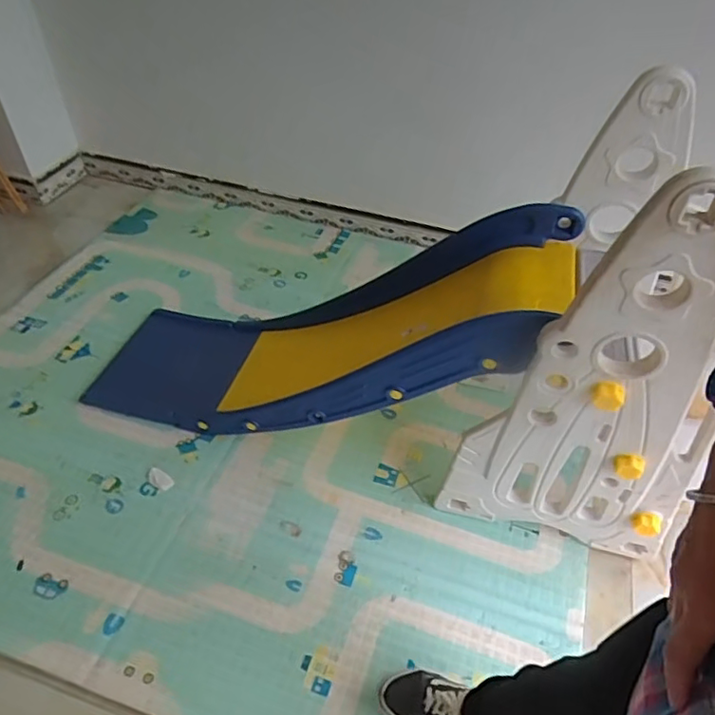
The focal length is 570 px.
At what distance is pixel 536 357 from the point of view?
947 millimetres

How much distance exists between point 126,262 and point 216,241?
1.018ft

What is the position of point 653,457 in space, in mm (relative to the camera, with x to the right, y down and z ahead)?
(545, 182, 1047)

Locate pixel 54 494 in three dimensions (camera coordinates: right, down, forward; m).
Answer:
(-0.686, 0.308, 1.357)

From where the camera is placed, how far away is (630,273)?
0.803m

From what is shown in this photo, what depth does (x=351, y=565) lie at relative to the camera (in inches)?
48.84

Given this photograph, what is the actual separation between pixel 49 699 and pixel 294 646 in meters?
0.434

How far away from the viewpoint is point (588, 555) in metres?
1.280

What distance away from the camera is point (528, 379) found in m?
0.993

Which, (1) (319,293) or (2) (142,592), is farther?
(1) (319,293)

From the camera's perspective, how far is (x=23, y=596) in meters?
1.198

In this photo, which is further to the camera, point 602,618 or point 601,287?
point 602,618

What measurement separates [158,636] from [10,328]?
1.092m

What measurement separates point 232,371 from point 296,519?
469mm

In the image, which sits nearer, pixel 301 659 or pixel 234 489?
pixel 301 659

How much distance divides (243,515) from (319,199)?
48.54 inches

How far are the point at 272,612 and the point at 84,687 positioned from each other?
0.346 metres

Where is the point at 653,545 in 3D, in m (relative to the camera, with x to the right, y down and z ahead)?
(0.638, 0.403, 1.236)

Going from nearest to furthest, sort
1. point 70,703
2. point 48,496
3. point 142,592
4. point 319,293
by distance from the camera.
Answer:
point 70,703 < point 142,592 < point 48,496 < point 319,293

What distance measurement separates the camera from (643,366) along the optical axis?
3.063 ft

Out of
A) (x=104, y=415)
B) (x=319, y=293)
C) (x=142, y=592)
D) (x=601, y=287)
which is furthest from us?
(x=319, y=293)

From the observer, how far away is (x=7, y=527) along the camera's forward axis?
1.303m

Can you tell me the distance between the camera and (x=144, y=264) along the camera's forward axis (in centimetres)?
196.7
